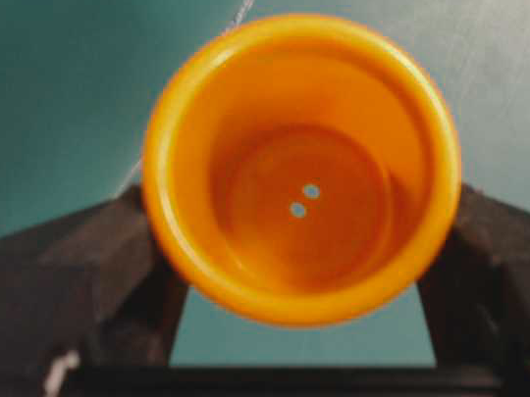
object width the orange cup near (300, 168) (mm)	55
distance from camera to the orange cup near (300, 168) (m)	0.158
